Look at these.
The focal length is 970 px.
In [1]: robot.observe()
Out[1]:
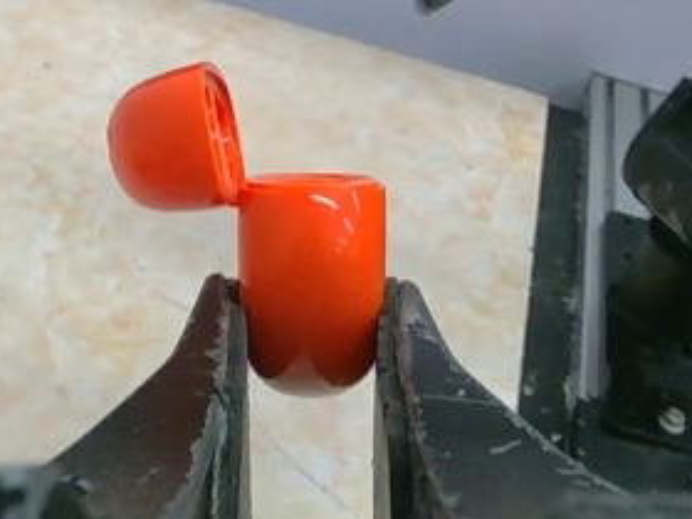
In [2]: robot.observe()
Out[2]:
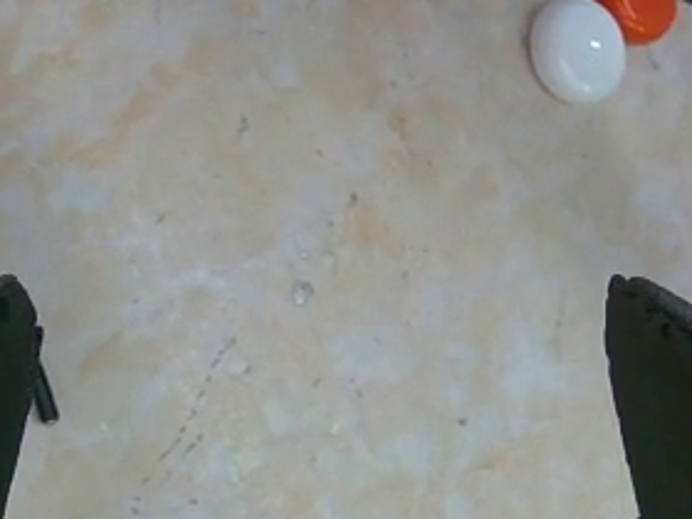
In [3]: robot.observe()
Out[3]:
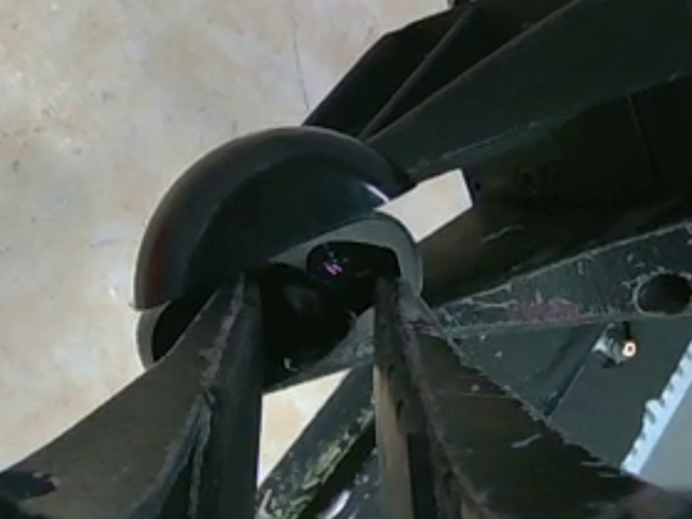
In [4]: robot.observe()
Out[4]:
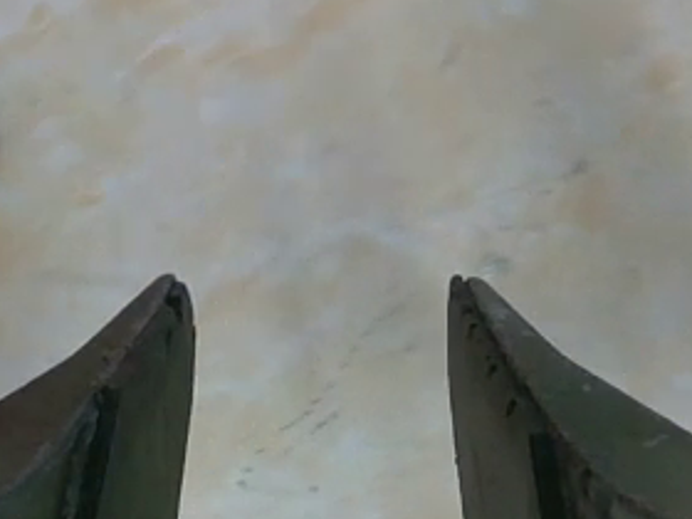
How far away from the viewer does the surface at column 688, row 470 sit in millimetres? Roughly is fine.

80

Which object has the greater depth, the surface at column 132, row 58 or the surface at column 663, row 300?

surface at column 663, row 300

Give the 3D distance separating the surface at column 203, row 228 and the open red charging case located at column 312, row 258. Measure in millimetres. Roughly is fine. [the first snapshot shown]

457

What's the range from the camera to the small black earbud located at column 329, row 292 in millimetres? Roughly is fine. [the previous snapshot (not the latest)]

156

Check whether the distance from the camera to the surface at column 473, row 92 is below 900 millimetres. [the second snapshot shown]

Yep

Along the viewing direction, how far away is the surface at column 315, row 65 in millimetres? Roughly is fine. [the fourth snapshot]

283

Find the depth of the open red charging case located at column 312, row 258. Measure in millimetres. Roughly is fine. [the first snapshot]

122

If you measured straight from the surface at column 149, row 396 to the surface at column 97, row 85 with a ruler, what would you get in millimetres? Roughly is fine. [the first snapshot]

601

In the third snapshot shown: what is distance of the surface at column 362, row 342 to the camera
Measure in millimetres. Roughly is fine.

170

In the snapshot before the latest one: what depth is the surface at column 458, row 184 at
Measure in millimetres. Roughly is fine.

440

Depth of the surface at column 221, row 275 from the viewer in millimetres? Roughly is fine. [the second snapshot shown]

349

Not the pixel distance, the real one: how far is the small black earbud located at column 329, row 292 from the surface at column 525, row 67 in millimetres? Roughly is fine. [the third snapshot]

50

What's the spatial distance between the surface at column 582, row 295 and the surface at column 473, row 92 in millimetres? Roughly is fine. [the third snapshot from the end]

105

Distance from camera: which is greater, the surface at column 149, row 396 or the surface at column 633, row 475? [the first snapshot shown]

surface at column 633, row 475

